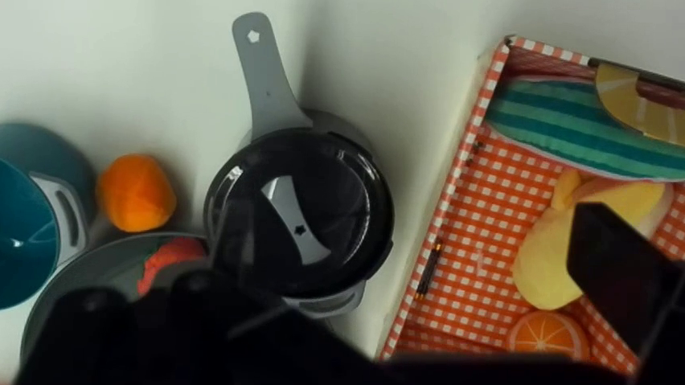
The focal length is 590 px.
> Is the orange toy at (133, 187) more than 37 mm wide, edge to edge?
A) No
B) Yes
B
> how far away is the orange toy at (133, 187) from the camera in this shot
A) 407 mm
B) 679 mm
A
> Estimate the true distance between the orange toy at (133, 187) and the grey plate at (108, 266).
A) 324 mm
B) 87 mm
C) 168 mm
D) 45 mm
B
